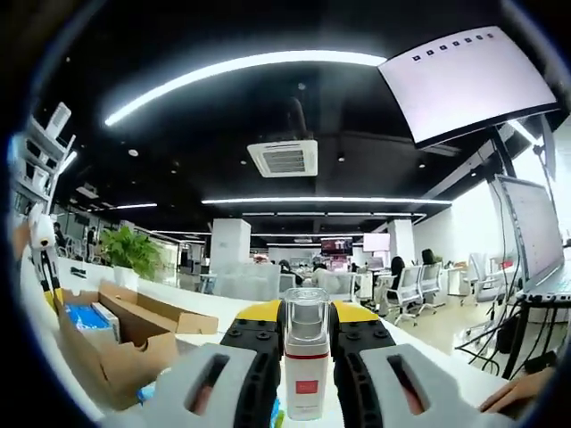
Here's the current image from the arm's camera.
**Question:** Can you estimate how far the point at (434,259) is from the point at (378,176)? In m, please.
**Answer:** Roughly 1.92 meters in a straight line.

**Question:** Who's closer to the camera, the point at (378,176) or the point at (146,282)?
**Answer:** The closer one is the point at (146,282).

**Question:** The point at (169,172) and the point at (281,211): which is further from the camera?
**Answer:** The point at (281,211) is the farther one.

